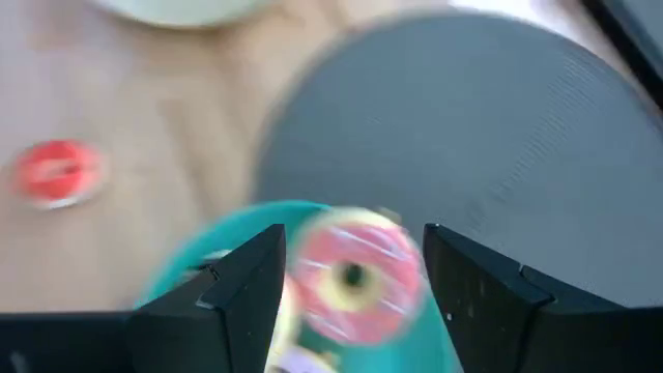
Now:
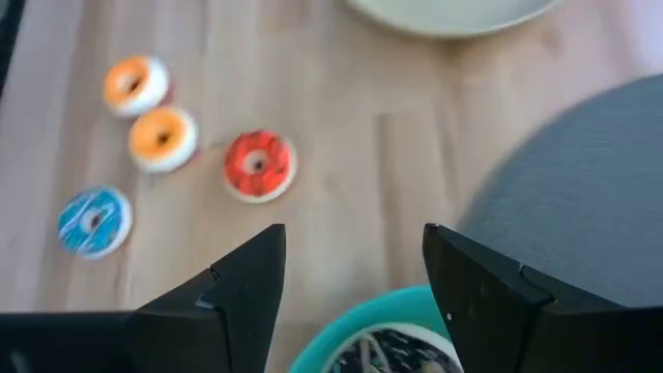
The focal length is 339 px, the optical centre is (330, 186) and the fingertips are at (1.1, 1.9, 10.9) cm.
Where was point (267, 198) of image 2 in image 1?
[81, 196]
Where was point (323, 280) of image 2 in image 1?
[152, 250]
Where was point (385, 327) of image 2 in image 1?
[207, 257]
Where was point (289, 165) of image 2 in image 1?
[100, 162]
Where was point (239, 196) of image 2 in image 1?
[46, 203]
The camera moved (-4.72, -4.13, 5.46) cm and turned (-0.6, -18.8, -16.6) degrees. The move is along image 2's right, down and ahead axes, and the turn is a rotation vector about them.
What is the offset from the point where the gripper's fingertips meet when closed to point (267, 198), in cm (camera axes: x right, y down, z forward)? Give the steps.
Same point in image 1: (81, 196)
Lens distortion: small
Without the rotation = (81, 196) rotated by (0.6, 18.8, 16.6) degrees = (228, 145)
Shift in y = 145 − 198 = -53 px
Pixels from centre = 145 − 186 = -41 px
Depth = (focal length × move down − pixels from centre × move ahead) / shift = (339 × (-4.13) − (-41) × 5.46) / (-53) = (-1400.07 − (-223.86)) / (-53) = -1176.21 / (-53) = 22.2 cm
Right of the camera = (x − centre x) × depth / focal length = (267 − 330) × 22.2 / 339 = -4.1 cm
Down from the camera = (y − centre y) × depth / focal length = (198 − 186) × 22.2 / 339 = 0.8 cm
From the fingertips = (right, down, depth) − fingertips = (-4.1, 0.8, 22.2) − (1.1, 1.9, 10.9) = (-5.2, -1.1, 11.3) cm
Is that point where the fingertips would close? no
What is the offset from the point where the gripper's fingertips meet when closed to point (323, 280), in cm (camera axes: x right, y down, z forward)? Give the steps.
Same point in image 1: (152, 250)
Lens distortion: small
Without the rotation = (152, 250) rotated by (0.6, 18.8, 16.6) degrees = (267, 207)
Shift in y = 207 − 280 = -73 px
Pixels from centre = 207 − 186 = 21 px
Depth = (focal length × move down − pixels from centre × move ahead) / shift = (339 × (-4.13) − 21 × 5.46) / (-73) = (-1400.07 − 114.66) / (-73) = -1514.73 / (-73) = 20.7 cm
Right of the camera = (x − centre x) × depth / focal length = (323 − 330) × 20.7 / 339 = -0.4 cm
Down from the camera = (y − centre y) × depth / focal length = (280 − 186) × 20.7 / 339 = 5.7 cm
From the fingertips = (right, down, depth) − fingertips = (-0.4, 5.7, 20.7) − (1.1, 1.9, 10.9) = (-1.5, 3.8, 9.8) cm
Is that point where the fingertips would close? no
